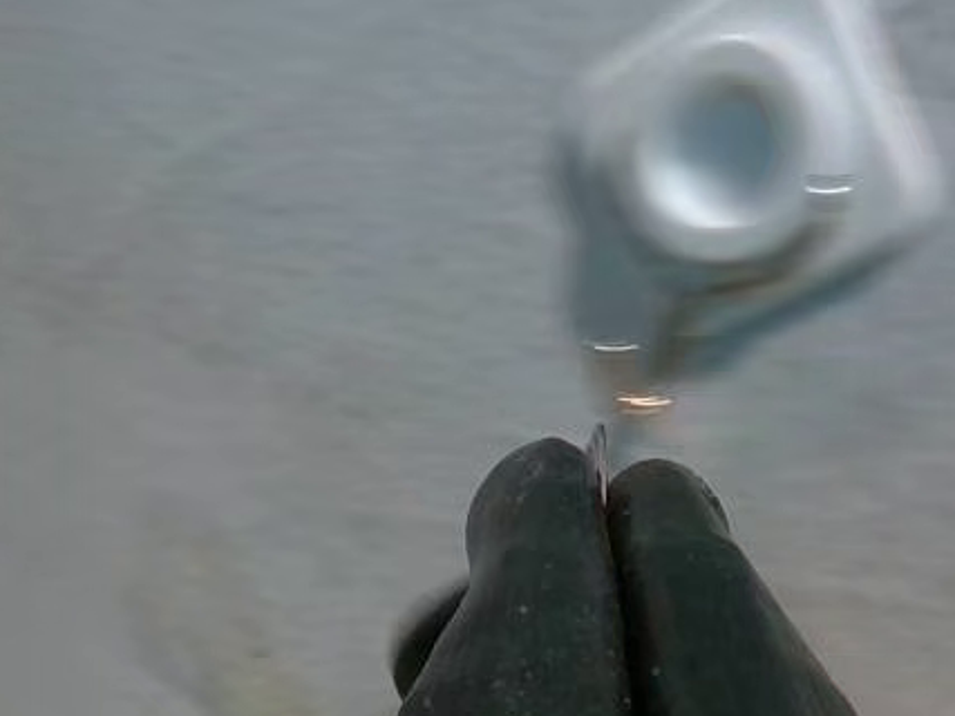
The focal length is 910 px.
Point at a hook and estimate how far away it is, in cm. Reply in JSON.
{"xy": [754, 133], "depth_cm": 12.0}
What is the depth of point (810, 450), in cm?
13.6
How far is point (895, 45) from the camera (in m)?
0.116
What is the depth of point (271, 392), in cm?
18.9
